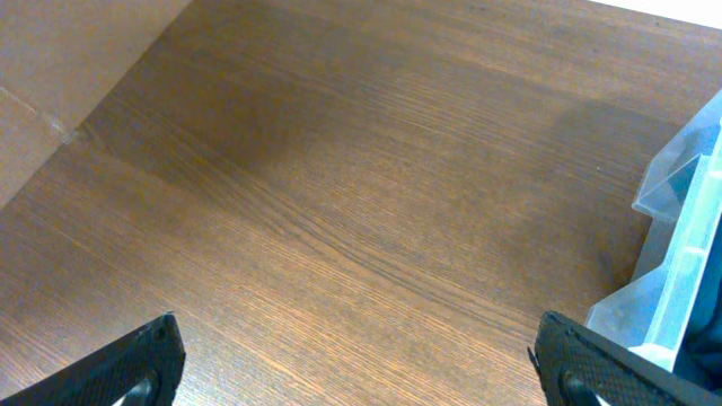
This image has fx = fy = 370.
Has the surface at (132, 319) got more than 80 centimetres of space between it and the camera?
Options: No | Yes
No
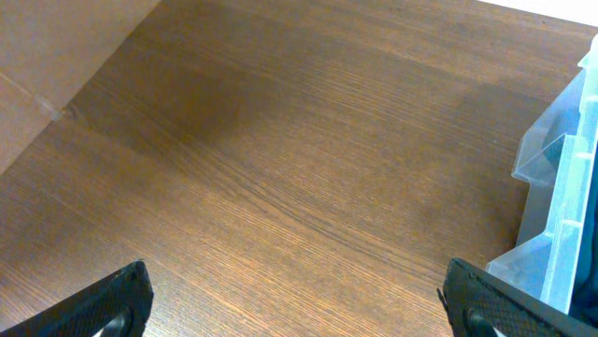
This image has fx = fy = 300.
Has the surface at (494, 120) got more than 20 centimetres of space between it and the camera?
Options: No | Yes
Yes
